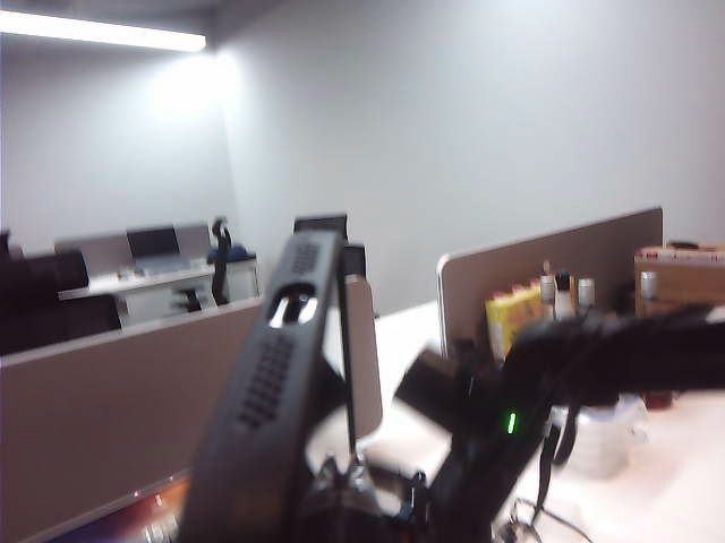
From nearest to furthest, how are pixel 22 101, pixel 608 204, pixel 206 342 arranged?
1. pixel 206 342
2. pixel 608 204
3. pixel 22 101

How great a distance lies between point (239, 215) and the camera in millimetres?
5096

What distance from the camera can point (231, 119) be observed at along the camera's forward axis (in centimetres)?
481.6

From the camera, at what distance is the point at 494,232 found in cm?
276.3

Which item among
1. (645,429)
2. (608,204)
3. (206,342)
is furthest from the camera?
(608,204)

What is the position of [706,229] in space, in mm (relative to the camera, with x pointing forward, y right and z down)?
(1994, 1289, -168)

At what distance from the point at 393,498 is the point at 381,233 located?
3069 millimetres

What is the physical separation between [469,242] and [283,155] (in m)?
2.00

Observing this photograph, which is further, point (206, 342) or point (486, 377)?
point (206, 342)

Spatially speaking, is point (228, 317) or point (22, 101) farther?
point (22, 101)

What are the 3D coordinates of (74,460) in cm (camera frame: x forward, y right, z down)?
(67.5, -39.0, 24.7)

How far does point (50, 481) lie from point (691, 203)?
220.8 centimetres

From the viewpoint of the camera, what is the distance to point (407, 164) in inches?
124.79

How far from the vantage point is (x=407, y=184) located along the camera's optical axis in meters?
3.20

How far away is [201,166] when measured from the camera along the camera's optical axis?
4906 millimetres

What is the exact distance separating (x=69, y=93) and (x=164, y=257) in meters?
1.58

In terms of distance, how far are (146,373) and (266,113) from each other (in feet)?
12.87

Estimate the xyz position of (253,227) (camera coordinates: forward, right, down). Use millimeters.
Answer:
(4889, -1132, -426)

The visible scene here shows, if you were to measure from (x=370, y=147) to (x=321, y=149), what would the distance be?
0.57 meters

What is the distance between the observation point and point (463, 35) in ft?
8.82

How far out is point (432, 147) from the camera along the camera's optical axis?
2.99 meters

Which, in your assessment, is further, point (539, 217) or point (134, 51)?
point (134, 51)

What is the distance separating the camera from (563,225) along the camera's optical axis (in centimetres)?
244.7
